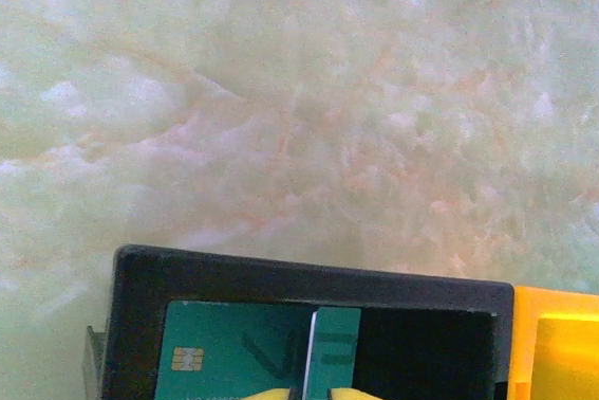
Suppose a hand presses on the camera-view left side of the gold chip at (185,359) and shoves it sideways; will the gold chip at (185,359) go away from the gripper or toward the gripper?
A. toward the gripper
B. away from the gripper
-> A
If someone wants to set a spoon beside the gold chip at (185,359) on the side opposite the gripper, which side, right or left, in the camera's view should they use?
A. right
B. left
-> B
